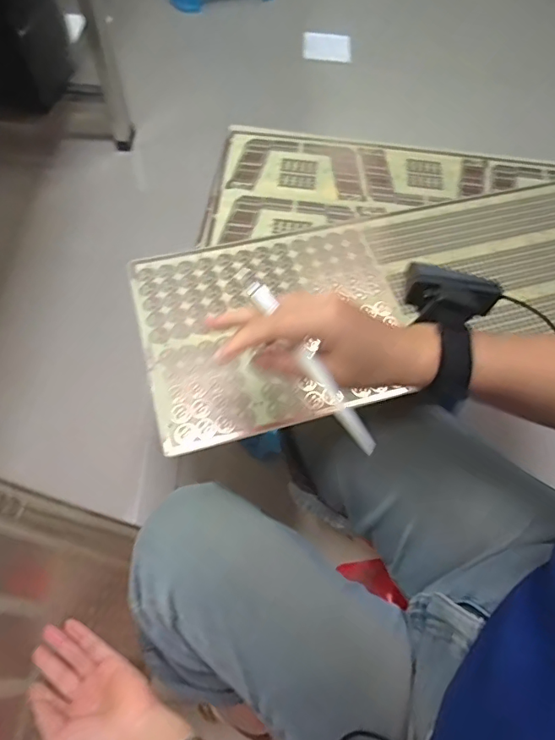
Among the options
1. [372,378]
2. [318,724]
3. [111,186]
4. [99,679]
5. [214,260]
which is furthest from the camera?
[111,186]

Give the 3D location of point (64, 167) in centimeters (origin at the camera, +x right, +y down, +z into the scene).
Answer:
(-52.7, -50.4, 124.4)

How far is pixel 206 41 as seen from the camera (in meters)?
1.671

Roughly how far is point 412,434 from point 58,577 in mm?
439

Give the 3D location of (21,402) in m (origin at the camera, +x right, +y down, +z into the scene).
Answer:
(-0.656, 0.081, 1.330)

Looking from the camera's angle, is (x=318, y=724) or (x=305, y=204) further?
(x=305, y=204)

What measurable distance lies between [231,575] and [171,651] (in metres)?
0.103

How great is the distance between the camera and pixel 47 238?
1.312m

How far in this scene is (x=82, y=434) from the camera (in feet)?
4.684

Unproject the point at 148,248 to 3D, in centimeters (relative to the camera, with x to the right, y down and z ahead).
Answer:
(-36.2, -34.4, 141.9)

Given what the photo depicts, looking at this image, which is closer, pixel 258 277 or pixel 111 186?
pixel 258 277

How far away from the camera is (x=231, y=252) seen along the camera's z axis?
0.570m

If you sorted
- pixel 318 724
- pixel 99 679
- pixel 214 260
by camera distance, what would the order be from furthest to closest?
pixel 214 260 → pixel 99 679 → pixel 318 724

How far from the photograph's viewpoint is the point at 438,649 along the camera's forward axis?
0.433 metres

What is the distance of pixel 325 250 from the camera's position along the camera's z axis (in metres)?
0.573

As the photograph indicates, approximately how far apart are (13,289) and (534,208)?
120.6 centimetres

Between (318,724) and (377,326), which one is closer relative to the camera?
(377,326)

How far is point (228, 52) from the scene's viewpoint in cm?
178.1

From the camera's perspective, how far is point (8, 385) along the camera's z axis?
4.299ft

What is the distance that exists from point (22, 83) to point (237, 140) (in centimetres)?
71.2

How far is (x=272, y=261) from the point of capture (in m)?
0.567

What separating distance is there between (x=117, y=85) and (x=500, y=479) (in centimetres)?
115.0

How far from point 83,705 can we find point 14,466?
3.165ft
